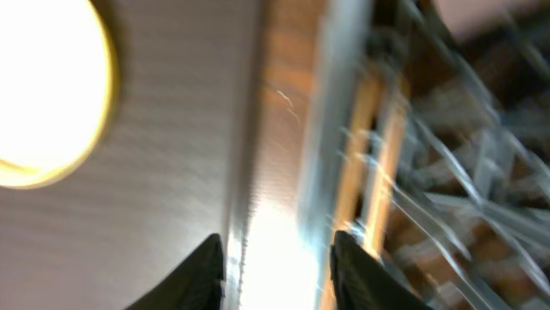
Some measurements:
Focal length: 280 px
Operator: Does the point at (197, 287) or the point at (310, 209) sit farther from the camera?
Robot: I think the point at (310, 209).
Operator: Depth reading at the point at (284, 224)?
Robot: 0.219 meters, roughly.
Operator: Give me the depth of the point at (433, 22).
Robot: Looks like 0.178 meters.
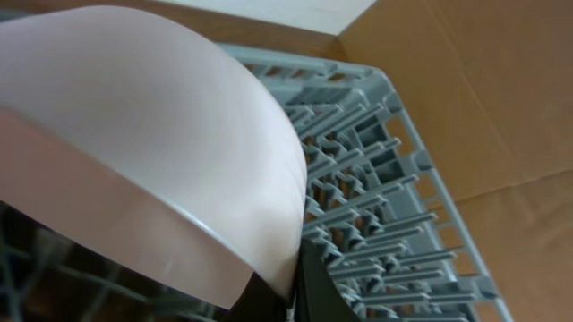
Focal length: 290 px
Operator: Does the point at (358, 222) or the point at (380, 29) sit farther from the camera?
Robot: I think the point at (380, 29).
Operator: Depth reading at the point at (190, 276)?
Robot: 0.128 meters, roughly.
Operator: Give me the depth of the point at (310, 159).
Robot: Looks like 0.374 meters.
